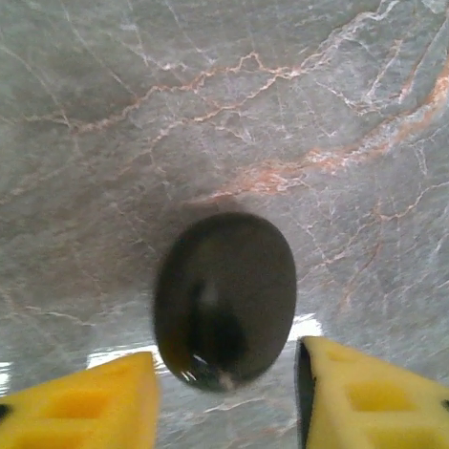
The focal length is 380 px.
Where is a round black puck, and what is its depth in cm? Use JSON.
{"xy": [224, 287], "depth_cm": 9.7}
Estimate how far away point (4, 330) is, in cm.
10.5
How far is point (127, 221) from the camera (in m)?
0.108
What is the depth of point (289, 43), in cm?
10.9
